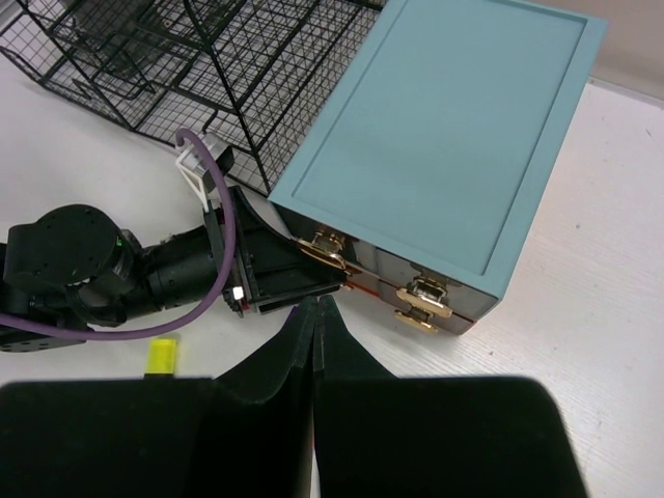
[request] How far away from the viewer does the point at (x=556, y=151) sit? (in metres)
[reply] The depth is 0.258 metres.
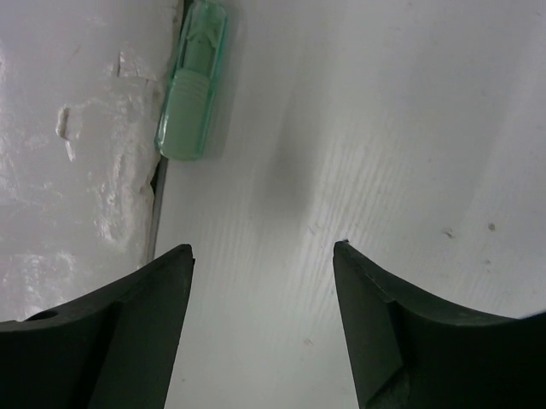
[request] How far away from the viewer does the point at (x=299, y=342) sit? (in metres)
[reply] The depth is 0.237 metres.
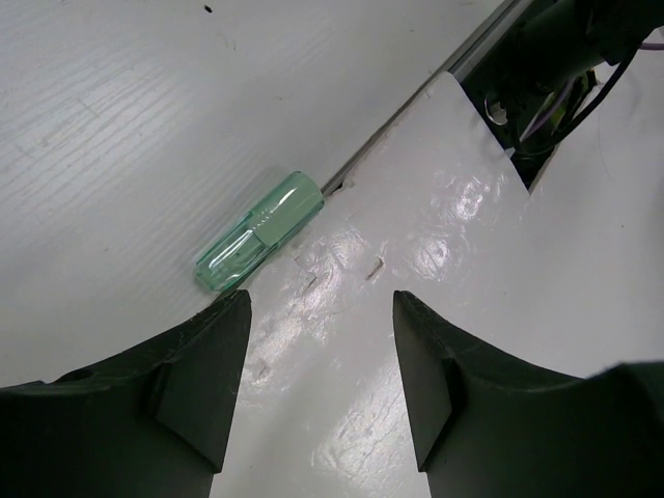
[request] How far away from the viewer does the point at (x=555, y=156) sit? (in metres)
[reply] The depth is 0.386 metres.
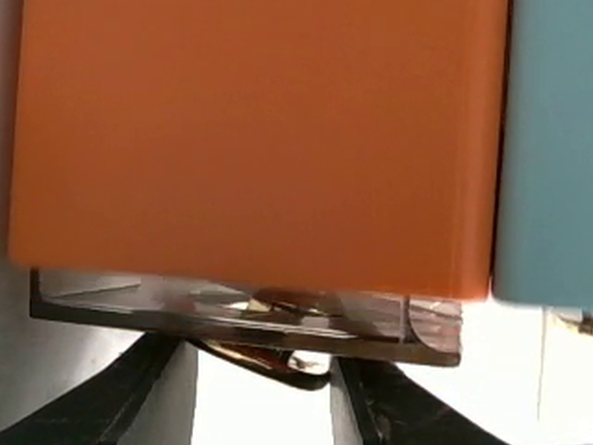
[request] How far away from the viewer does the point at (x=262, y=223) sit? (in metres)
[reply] The depth is 0.099 metres.
